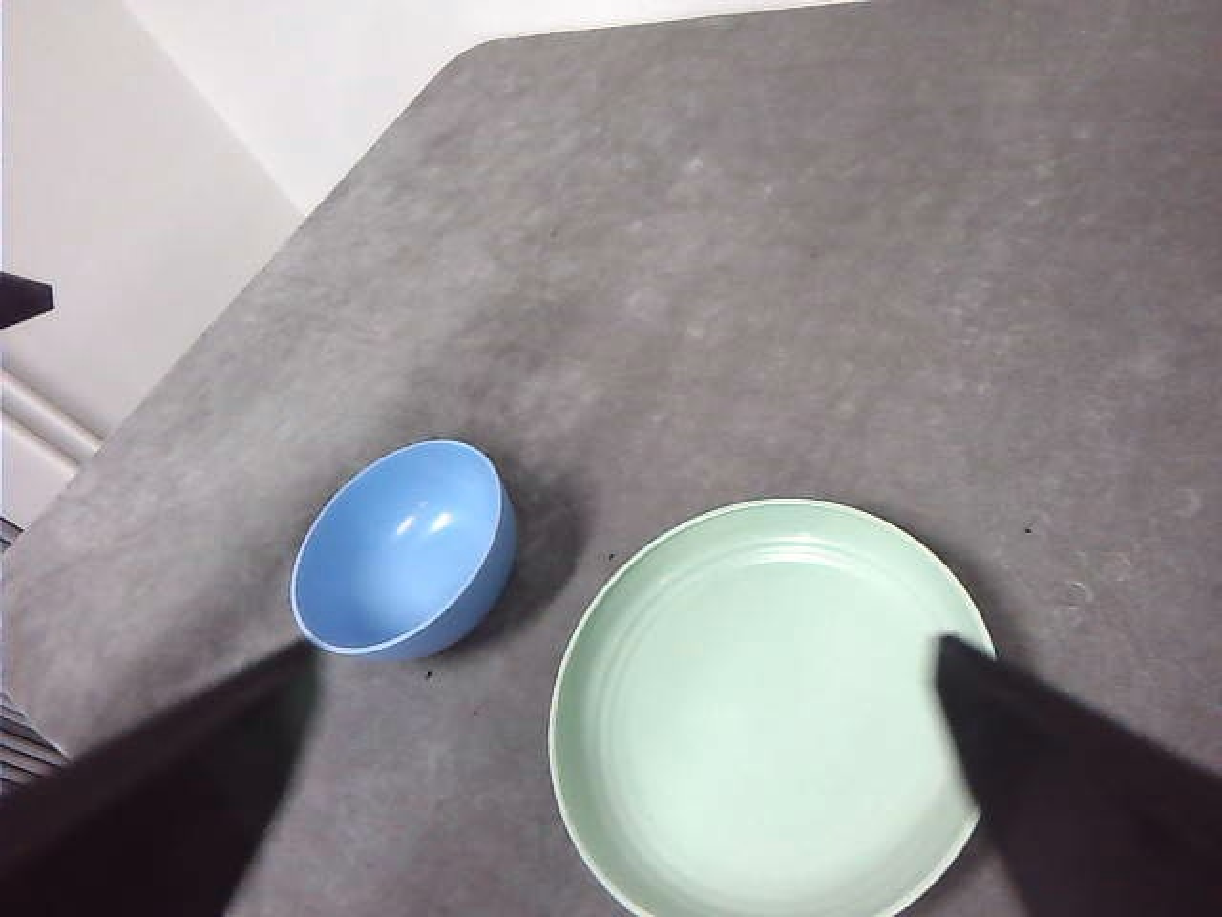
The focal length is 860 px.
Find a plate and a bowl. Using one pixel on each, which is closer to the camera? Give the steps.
Plate: at (764, 709), depth ≈ 38.8 cm
Bowl: at (403, 547), depth ≈ 53.1 cm
Compare the depths: 38.8 < 53.1
Answer: plate
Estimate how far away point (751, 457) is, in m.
0.478
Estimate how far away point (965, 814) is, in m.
0.325
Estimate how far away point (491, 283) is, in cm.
68.0
